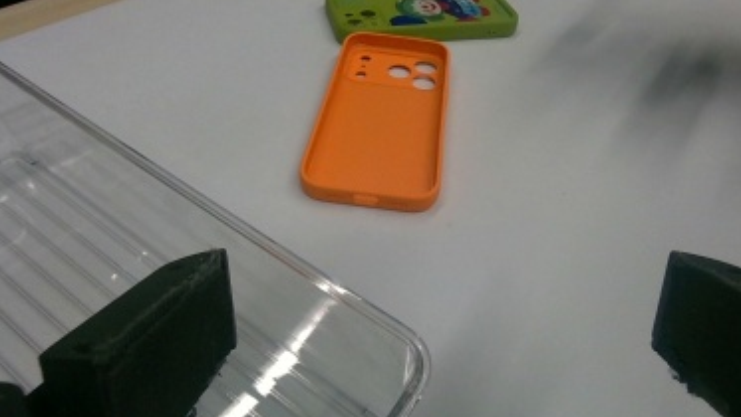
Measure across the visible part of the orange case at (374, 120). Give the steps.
Real span ≈ 7.6 cm
Endpoints: (318, 114), (441, 127)
Span in the image = √((441 − 318)² + (127 − 114)²) = 124 px
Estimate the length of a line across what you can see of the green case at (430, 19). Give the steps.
Real span ≈ 15.0 cm
Endpoints: (330, 19), (517, 19)
Span in the image = 517 − 330 = 187 px
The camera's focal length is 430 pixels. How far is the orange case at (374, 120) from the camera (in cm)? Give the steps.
Distance = focal length × real span / span in the image = 430 × 7.6 / 124 = 26.4 cm
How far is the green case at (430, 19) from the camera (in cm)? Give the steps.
Distance = focal length × real span / span in the image = 430 × 15.0 / 187 = 34.5 cm
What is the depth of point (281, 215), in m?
0.219
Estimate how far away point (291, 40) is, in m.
0.323
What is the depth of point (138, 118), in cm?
25.6
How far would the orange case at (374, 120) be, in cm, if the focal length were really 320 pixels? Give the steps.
Distance = focal length × real span / span in the image = 320 × 7.6 / 124 = 19.6 cm
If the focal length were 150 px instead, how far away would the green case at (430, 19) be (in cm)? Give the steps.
Distance = focal length × real span / span in the image = 150 × 15.0 / 187 = 12.0 cm
